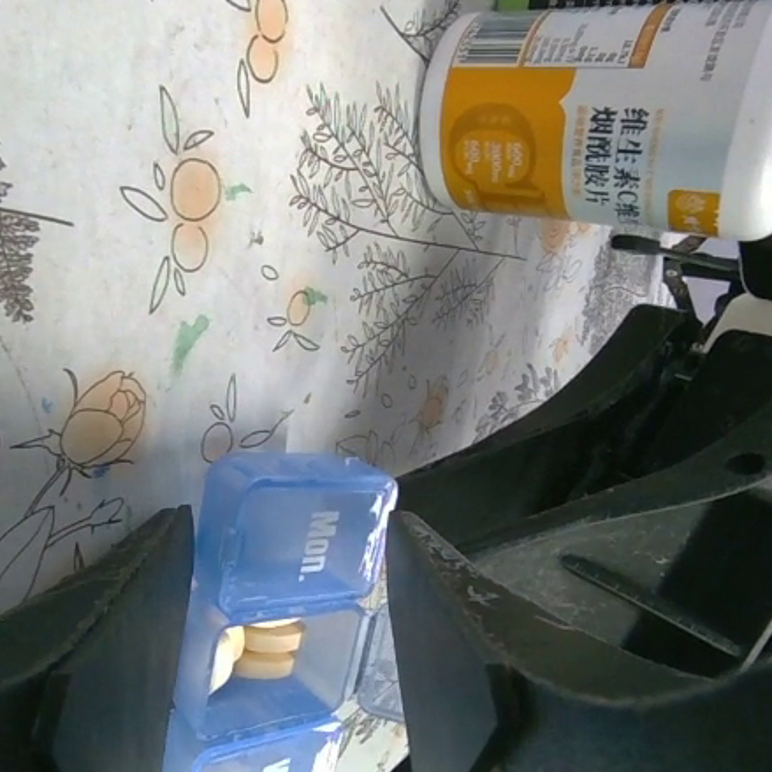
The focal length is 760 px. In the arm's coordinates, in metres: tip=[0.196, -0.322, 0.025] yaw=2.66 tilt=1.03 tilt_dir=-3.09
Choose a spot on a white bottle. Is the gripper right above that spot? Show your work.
White bottle: at (711, 118)
Where the gripper would land: (282, 525)
Gap right in the image ~ 0.080 m
Gap up in the image ~ 0.073 m
Image right, in the arm's axes = (cos(yaw), sin(yaw)) = (cos(2.66), sin(2.66)) = (-0.886, 0.463)
Image up, in the arm's axes = (-sin(yaw), cos(yaw)) = (-0.463, -0.886)
Move = gap right * image right + gap up * image up = 0.080 * (-0.886, 0.463) + 0.073 * (-0.463, -0.886) = (-0.105, -0.028) m
New position = tip + move = (0.196, -0.322) + (-0.105, -0.028) = (0.091, -0.350) m
Length of the move = sqrt((-0.105)**2 + (-0.028)**2) = 0.109 m
Lined up (within 0.02 m)? 0.109 >= 0.02, so no
